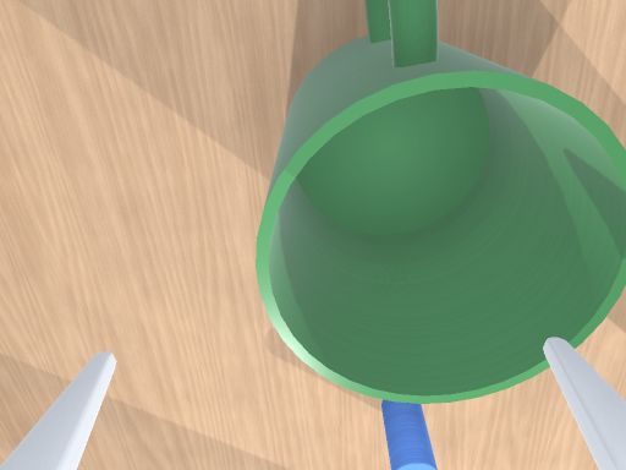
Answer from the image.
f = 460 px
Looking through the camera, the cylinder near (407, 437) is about 23.2 cm away.
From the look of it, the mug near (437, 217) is 20.5 cm from the camera.
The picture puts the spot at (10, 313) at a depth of 23.7 cm.
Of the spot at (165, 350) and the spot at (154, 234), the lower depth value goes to the spot at (154, 234).
